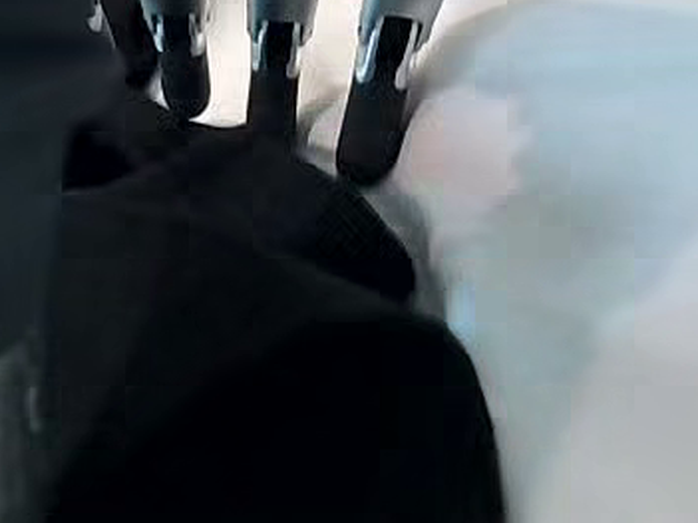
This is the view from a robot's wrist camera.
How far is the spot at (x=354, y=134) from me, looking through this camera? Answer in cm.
Its depth is about 16cm.
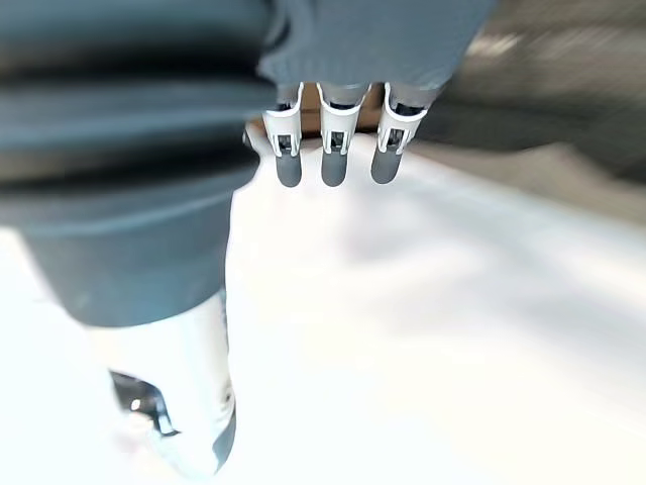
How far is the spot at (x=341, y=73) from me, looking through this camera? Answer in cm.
Its depth is about 8cm.
